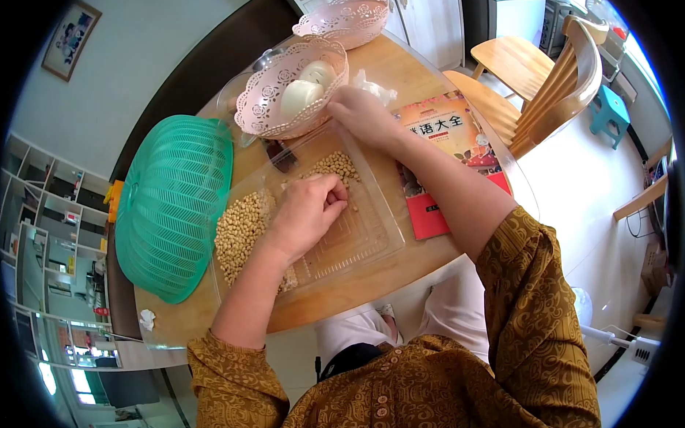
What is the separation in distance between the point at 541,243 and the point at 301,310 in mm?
333

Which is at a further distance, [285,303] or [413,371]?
[285,303]

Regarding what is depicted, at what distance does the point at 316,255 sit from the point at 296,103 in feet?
0.826

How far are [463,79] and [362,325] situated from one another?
90.8cm

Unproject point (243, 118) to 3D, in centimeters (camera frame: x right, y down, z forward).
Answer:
(-19.9, -19.3, 39.1)

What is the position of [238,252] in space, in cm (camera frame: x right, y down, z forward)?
(-16.8, 6.2, 33.0)

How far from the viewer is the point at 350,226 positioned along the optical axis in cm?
32.2

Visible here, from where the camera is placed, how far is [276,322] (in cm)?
33.2

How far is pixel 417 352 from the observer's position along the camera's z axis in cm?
33.4

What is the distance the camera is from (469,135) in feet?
0.902

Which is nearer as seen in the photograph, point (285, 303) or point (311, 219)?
point (311, 219)

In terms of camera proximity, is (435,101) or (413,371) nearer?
(413,371)

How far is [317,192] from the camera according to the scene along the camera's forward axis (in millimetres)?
265

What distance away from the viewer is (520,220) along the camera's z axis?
17.6cm

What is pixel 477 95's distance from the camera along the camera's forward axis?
61.8cm

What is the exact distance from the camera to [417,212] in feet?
0.927

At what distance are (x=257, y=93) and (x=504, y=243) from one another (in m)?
0.522

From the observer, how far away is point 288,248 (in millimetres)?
249

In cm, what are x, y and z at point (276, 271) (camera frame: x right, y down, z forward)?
(-7.6, 6.6, 24.5)

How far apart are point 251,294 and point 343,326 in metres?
0.375

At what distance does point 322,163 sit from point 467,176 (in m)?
0.227
